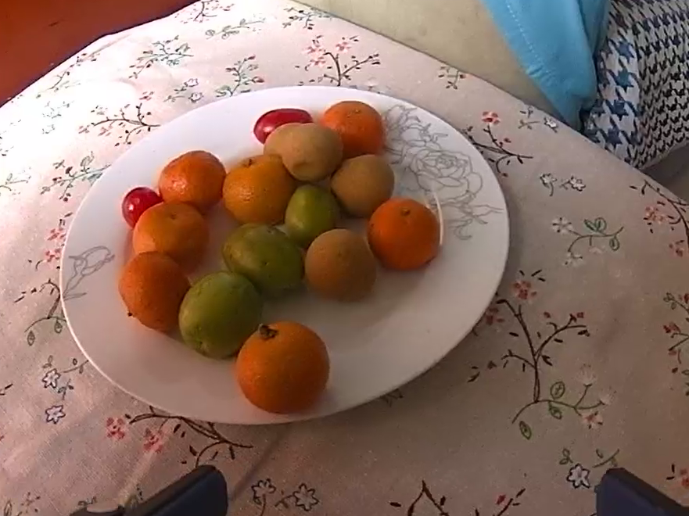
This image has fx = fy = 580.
Which one would be bigger if you held them side by side, the orange at 281,362 or the white plate at 381,341?
The white plate.
hey, in this photo is the white plate at 381,341 on the left or right side of the floral cloth at 637,341?
Left.
Versus the orange at 281,362, is the floral cloth at 637,341 further right or further left in the image?
Right.
